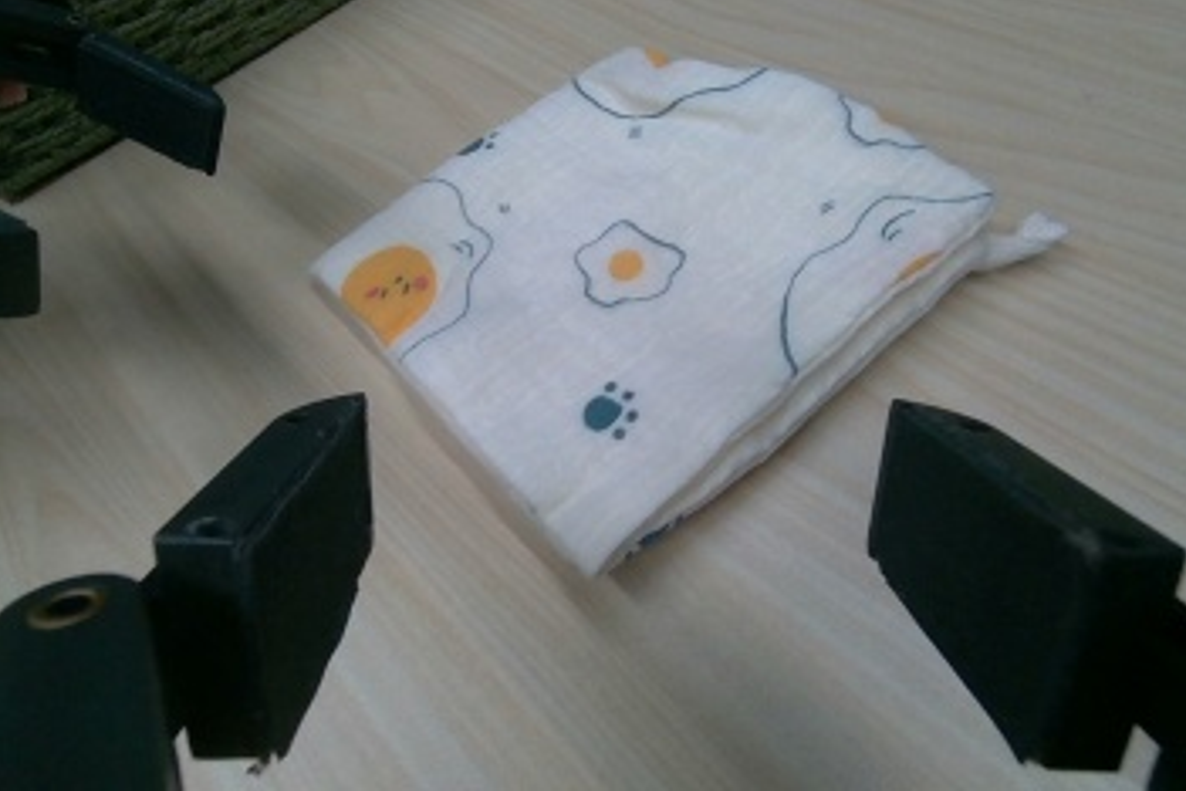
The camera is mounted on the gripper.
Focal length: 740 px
Operator: Let's figure out how wide the cloth seen at (647, 272) is. Use centimeters. Answer in a sentence.
Robot: The real-world width of the cloth seen at (647, 272) is close to 14.7 cm.
Operator: In this picture, how far from the camera is the cloth seen at (647, 272) in centimeters? Answer in a sentence.
Robot: The picture puts the cloth seen at (647, 272) at a depth of 21.0 cm.
